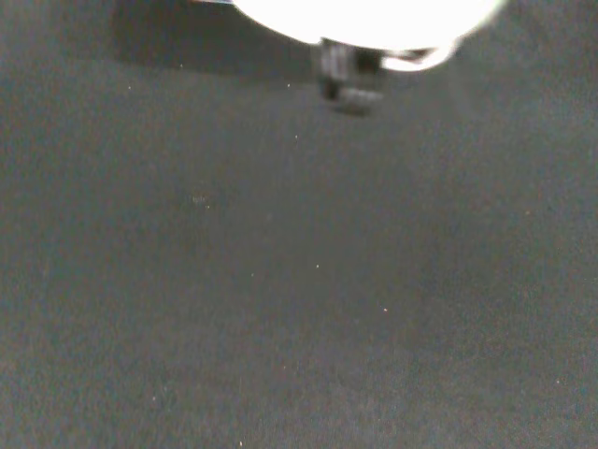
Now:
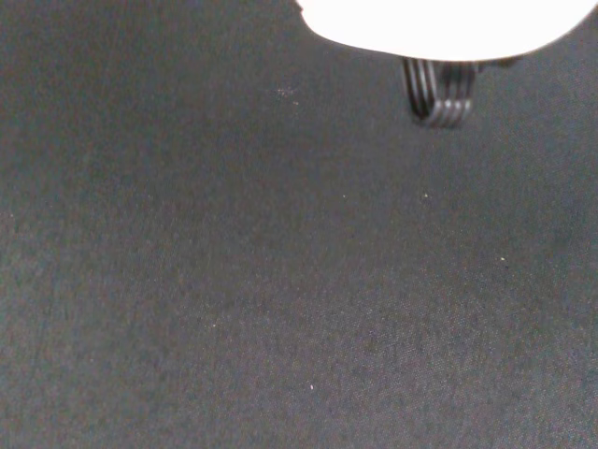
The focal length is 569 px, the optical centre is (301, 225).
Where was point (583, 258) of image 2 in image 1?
[449, 302]
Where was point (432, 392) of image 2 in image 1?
[343, 435]
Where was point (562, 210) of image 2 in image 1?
[425, 265]
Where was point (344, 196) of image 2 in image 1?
[252, 276]
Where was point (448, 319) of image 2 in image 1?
[349, 368]
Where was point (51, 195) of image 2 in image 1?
[16, 305]
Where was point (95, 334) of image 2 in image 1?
[54, 419]
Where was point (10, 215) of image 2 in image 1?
out of view
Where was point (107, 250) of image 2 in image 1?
[62, 345]
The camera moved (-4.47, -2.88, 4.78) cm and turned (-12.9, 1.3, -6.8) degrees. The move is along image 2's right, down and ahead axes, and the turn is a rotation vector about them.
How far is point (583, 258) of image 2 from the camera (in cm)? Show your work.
Match in image 1: (449, 302)
Lens distortion: small
Corrected for the turn = (449, 302) rotated by (12.9, -1.3, 6.8) degrees = (432, 190)
Disparity in x = 432 - 583 = -151 px
Pixels from centre = 432 - 301 = 131 px
Depth = (focal length × move right - pixels from centre × move ahead) / disparity = (569 × (-4.47) - 131 × 4.78) / (-151) = (-2543.43 - 626.18) / (-151) = -3169.61 / (-151) = 21.0 cm
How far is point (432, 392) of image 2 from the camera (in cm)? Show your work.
Match in image 1: (343, 435)
Lens distortion: small
Corrected for the turn = (343, 435) rotated by (12.9, -1.3, 6.8) degrees = (312, 301)
Disparity in x = 312 - 432 = -120 px
Pixels from centre = 312 - 301 = 11 px
Depth = (focal length × move right - pixels from centre × move ahead) / disparity = (569 × (-4.47) - 11 × 4.78) / (-120) = (-2543.43 - 52.58) / (-120) = -2596.01 / (-120) = 21.6 cm
